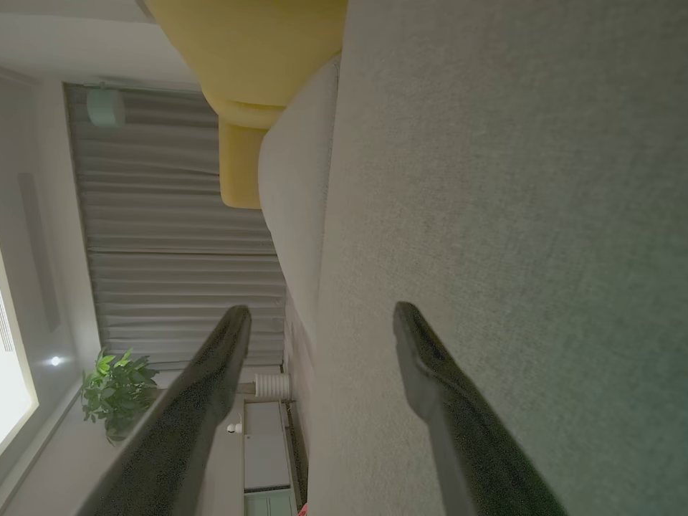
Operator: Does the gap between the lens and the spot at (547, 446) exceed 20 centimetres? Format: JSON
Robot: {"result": false}
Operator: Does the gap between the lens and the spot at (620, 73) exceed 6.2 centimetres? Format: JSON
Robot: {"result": true}
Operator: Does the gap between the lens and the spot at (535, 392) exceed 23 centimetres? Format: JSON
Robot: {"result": false}
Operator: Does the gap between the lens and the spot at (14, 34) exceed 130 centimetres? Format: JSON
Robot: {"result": true}
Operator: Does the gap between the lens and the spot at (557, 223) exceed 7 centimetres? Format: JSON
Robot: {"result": true}
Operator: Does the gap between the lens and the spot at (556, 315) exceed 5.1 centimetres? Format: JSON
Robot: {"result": true}
